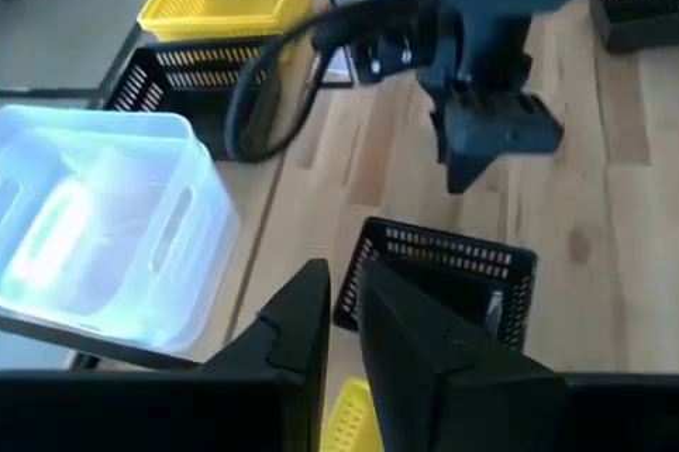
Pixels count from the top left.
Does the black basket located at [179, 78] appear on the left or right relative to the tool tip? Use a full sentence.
Relative to the gripper, the black basket located at [179, 78] is on the left.

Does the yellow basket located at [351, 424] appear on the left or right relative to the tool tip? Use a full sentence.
Relative to the gripper, the yellow basket located at [351, 424] is on the right.

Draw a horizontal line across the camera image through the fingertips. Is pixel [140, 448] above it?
No.

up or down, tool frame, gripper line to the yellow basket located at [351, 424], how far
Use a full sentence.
In the gripper's frame, the yellow basket located at [351, 424] sits relative to its pointing line, up or down, at 237 mm down.

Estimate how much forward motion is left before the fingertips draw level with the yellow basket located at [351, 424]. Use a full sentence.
The forward offset of the yellow basket located at [351, 424] from the gripper's fingertips along the approach axis is 186 mm.

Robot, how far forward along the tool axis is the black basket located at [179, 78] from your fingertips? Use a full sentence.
Along where the gripper points, the separation between its tips and the black basket located at [179, 78] is 380 mm.

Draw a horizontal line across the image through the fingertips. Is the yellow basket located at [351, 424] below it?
Yes.

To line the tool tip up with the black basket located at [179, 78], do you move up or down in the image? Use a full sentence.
Seen from the hand camera, aiming at the black basket located at [179, 78] calls for a shift up.

